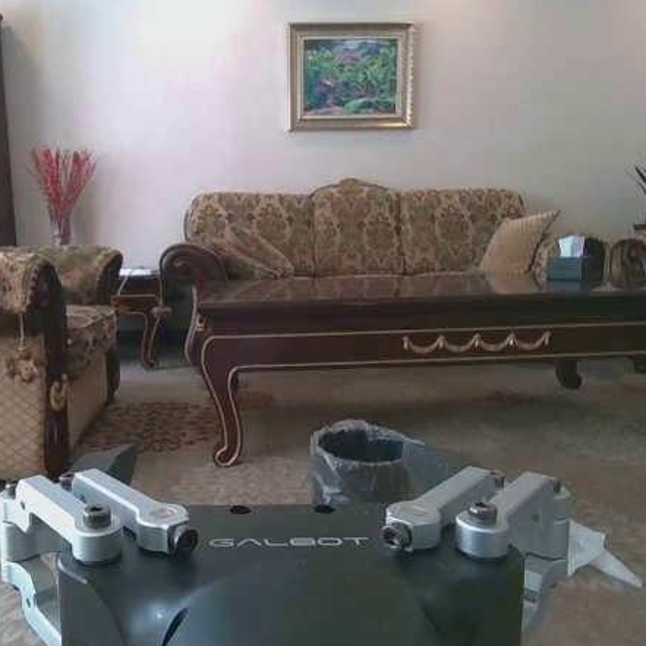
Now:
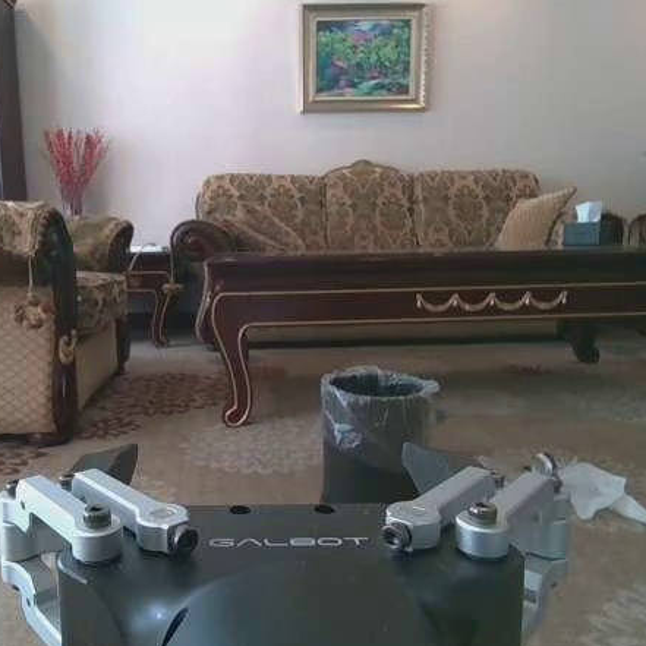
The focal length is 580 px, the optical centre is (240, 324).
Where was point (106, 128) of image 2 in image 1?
[94, 146]
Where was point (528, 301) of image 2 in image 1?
[512, 342]
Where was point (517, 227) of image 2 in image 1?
[502, 248]
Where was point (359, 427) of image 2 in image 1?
[347, 491]
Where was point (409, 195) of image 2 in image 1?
[396, 214]
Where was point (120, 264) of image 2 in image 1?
[109, 292]
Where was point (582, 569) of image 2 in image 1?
[562, 635]
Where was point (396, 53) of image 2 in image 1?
[383, 72]
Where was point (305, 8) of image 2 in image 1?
[292, 27]
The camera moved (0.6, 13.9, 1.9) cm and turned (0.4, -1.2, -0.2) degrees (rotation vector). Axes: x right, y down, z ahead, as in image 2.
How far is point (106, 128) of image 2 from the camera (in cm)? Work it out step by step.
Same point in image 1: (94, 146)
Lens distortion: small
With the camera's turn undone = (94, 146) rotated by (-0.4, 1.2, 0.2) degrees = (108, 151)
Parallax in y = 151 - 128 = 23 px
Pixels from centre = 151 - 324 = -173 px
Depth = (focal length * move down - pixels from centre * move ahead) / parallax = (580 * 13.9 - (-173) * 1.9) / 23 = (8062 - (-328.7)) / 23 = 8390.7 / 23 = 364.8 cm
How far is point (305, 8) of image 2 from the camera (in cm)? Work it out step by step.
Same point in image 1: (292, 27)
Lens distortion: small
With the camera's turn undone = (292, 27) rotated by (-0.4, 1.2, 0.2) degrees = (305, 32)
Parallax in y = 32 - 8 = 24 px
Pixels from centre = 32 - 324 = -292 px
Depth = (focal length * move down - pixels from centre * move ahead) / parallax = (580 * 13.9 - (-292) * 1.9) / 24 = (8062 - (-554.8)) / 24 = 8616.8 / 24 = 359.0 cm
